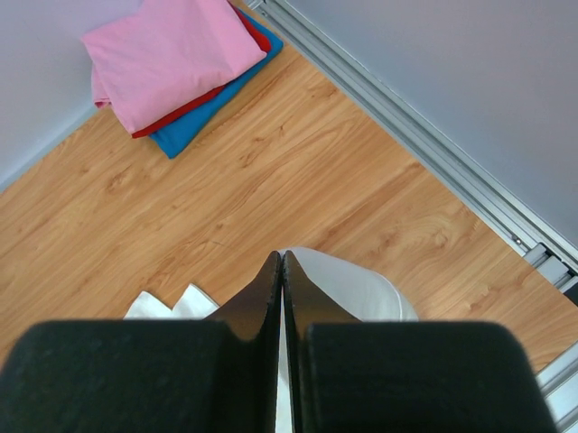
<question>As seen in the photo, which lies farther from the camera: point [543, 202] or point [40, 218]?</question>
<answer>Point [40, 218] lies farther out.</answer>
<question>As seen in the photo, which lies farther from the camera: point [191, 323] or point [123, 142]?</question>
<answer>Point [123, 142] lies farther out.</answer>
<question>Distance of point [88, 289] from the lens?</question>
<answer>About 52.2 cm.</answer>
